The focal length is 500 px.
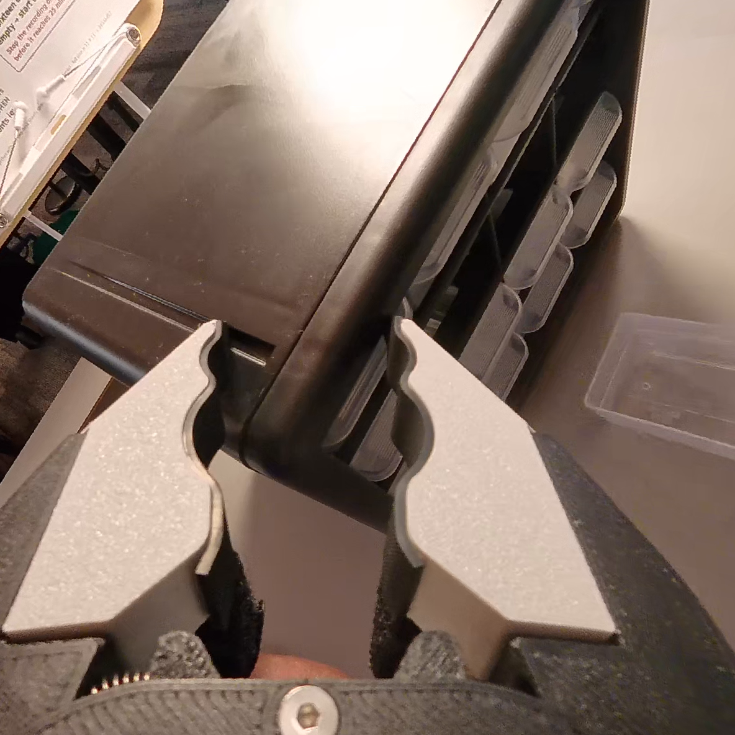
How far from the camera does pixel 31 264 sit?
1693mm

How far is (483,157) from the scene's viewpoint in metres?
0.163

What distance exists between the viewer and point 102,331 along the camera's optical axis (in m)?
0.172

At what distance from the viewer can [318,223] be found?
15.4 cm

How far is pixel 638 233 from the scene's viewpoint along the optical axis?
0.356m

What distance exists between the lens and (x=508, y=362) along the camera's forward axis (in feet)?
0.941

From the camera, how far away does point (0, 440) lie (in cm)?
171.4

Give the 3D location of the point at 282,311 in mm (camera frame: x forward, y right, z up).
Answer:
(144, -26, 16)

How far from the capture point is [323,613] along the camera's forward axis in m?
0.314

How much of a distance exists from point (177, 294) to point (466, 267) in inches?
5.37

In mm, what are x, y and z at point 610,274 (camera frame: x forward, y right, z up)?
(350, 154, 60)

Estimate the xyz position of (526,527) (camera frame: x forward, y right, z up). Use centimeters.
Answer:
(7.8, 2.3, -2.4)

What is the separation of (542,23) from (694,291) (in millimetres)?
222

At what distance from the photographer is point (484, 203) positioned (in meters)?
0.206
